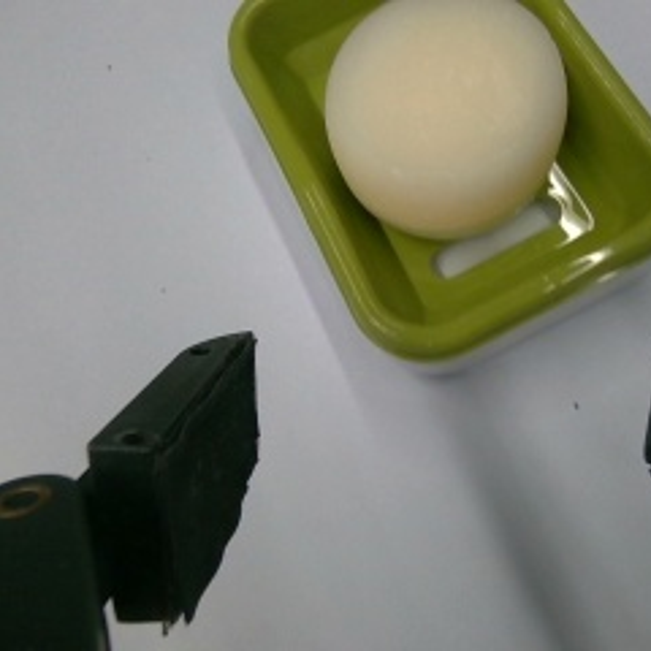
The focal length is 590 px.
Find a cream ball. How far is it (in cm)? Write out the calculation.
Position in the image: (446, 101)
Endpoints: (326, 119), (565, 119)
Size in the image = 565 - 326 = 239 px
Real size ≈ 6.2 cm
Depth = focal length × real size / size in the image = 590 × 6.2 / 239 = 15.3 cm
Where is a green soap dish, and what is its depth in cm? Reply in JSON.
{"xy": [440, 297], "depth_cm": 17.4}
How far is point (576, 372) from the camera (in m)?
0.172
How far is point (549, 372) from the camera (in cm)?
17.3
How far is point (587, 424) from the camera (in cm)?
16.8
